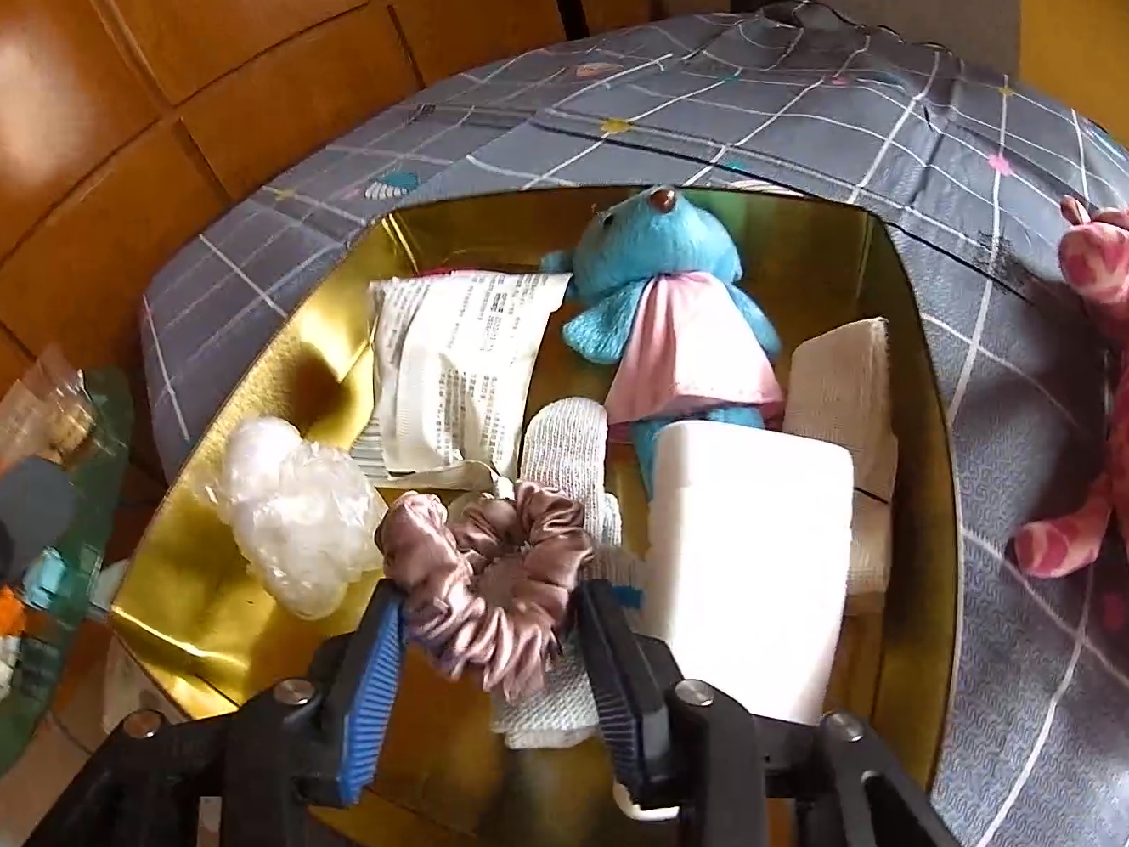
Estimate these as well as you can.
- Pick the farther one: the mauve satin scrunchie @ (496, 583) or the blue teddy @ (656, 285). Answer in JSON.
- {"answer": "blue teddy"}
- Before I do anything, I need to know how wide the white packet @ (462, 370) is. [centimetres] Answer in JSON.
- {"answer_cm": 5.9}
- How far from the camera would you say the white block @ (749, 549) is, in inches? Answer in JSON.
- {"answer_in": 4.4}
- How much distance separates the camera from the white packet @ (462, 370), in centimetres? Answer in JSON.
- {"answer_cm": 18.3}
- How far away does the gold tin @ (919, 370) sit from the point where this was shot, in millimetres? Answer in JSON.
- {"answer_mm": 128}
